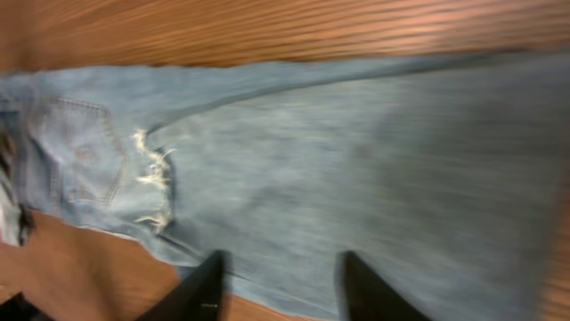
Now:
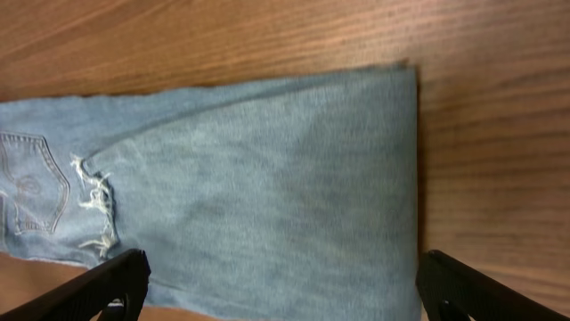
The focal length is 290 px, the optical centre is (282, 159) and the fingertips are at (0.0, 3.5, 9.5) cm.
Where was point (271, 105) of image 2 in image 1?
[376, 87]
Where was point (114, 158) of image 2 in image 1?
[179, 134]
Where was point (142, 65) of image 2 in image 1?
[220, 35]
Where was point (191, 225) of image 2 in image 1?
[259, 211]
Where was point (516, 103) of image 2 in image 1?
out of view
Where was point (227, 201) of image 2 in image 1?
[304, 190]
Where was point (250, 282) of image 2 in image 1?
[325, 280]
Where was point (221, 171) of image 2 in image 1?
[302, 157]
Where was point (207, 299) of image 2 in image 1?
[271, 290]
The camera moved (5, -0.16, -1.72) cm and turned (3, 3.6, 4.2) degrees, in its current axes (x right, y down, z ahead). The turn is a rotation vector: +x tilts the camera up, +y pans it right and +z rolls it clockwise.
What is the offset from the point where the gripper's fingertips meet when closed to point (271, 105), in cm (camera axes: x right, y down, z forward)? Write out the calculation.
In image 1: (376, 87)
Lens distortion: small
Corrected for the turn = (376, 87) rotated by (-3, -3.6, -4.2) degrees = (350, 98)
Parallax in x = 350 - 271 = 79 px
Pixels from centre = 350 - 282 = 68 px
Depth = (focal length · move right - pixels from centre · move ahead) / parallax = (290 · 5 - 68 · (-1.72)) / 79 = (1450 - (-116.96)) / 79 = 1566.96 / 79 = 19.8 cm
Right of the camera = (x - centre x) · depth / focal length = (271 - 282) · 19.8 / 290 = -0.8 cm
Down from the camera = (y - centre y) · depth / focal length = (105 - 159) · 19.8 / 290 = -3.7 cm
Offset = (right, down, depth) - fingertips = (-0.8, -3.7, 19.8) - (0.0, 3.5, 9.5) = (-0.8, -7.2, 10.3) cm
Between the fingers? no
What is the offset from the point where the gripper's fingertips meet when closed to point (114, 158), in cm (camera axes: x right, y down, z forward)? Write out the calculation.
In image 1: (179, 134)
Lens distortion: small
Corrected for the turn = (179, 134) rotated by (-3, -3.6, -4.2) degrees = (157, 157)
Parallax in x = 157 - 114 = 43 px
Pixels from centre = 157 - 282 = -125 px
Depth = (focal length · move right - pixels from centre · move ahead) / parallax = (290 · 5 - (-125) · (-1.72)) / 43 = (1450 - 215) / 43 = 1235 / 43 = 28.7 cm
Right of the camera = (x - centre x) · depth / focal length = (114 - 282) · 28.7 / 290 = -16.6 cm
Down from the camera = (y - centre y) · depth / focal length = (158 - 159) · 28.7 / 290 = -0.1 cm
Offset = (right, down, depth) - fingertips = (-16.6, -0.1, 28.7) - (0.0, 3.5, 9.5) = (-16.6, -3.6, 19.2) cm
Between the fingers? no
